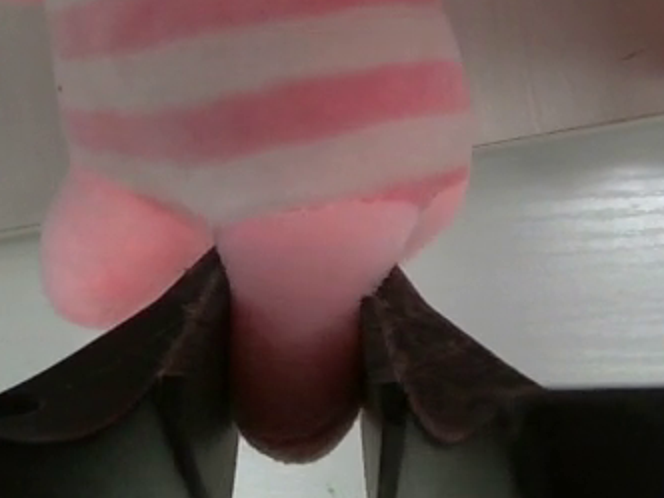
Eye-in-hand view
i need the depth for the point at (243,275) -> 12 centimetres
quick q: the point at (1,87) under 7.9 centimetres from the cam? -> no
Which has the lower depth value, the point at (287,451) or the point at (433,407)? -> the point at (433,407)
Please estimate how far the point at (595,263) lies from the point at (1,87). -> 18 centimetres
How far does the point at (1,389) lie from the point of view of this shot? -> 26 centimetres
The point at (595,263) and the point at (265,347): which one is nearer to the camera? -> the point at (265,347)
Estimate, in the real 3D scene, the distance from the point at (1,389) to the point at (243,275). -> 18 centimetres
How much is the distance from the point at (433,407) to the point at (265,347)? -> 5 centimetres
